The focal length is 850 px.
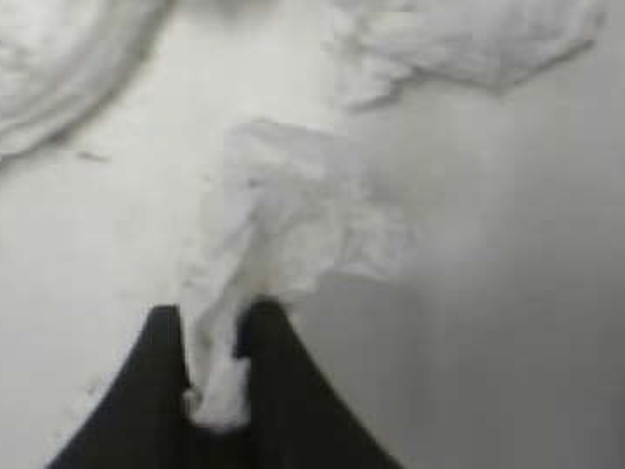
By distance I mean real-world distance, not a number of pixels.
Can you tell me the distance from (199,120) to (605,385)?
0.305 ft

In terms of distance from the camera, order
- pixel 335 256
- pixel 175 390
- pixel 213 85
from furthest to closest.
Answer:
pixel 213 85, pixel 335 256, pixel 175 390

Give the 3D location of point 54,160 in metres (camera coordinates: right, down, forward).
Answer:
(-0.051, -0.015, 0.164)

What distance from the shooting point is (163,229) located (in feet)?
0.55

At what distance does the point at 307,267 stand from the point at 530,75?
6.0cm

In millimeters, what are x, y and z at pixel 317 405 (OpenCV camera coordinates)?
(0, 18, 92)

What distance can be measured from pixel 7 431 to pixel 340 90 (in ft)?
0.32

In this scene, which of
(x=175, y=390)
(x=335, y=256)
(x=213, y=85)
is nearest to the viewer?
(x=175, y=390)

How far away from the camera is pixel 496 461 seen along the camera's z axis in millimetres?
174

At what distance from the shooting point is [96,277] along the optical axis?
0.554 ft

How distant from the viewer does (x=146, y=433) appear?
85mm

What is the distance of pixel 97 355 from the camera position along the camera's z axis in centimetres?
17.2

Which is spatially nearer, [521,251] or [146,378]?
[146,378]

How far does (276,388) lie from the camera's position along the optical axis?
95 millimetres

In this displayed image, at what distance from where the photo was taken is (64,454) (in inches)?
3.21

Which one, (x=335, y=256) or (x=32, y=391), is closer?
(x=335, y=256)

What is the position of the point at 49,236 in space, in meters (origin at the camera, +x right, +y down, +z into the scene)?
(-0.053, 0.000, 0.167)

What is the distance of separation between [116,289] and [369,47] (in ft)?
0.23

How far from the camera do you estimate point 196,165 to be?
164 mm

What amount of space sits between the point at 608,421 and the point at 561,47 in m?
0.07

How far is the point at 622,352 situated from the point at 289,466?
10.9 cm

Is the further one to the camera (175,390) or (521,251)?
(521,251)

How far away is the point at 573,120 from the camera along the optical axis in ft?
0.54
